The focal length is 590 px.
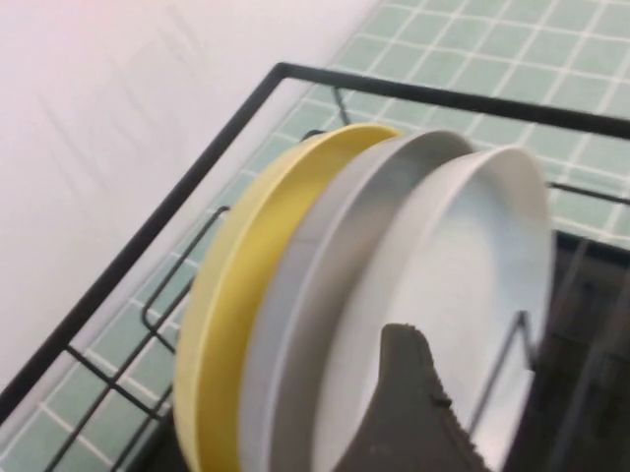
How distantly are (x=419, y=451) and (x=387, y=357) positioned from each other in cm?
2.6

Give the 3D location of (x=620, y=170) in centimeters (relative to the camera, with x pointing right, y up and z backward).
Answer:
(20.8, 4.9, -40.1)

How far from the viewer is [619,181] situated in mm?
396

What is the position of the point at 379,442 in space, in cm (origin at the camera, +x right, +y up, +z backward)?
(0.8, -2.4, -7.2)

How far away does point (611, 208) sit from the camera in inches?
15.28

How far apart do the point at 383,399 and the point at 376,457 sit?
0.65 inches

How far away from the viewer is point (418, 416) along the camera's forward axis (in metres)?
0.079

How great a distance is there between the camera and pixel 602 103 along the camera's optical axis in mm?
430

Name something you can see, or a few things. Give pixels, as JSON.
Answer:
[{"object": "yellow plate", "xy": [231, 296]}]

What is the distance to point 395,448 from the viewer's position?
0.070 m

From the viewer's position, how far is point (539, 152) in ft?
1.417

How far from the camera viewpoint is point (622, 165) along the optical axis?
40.3cm

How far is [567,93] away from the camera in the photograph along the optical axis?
44.7 cm
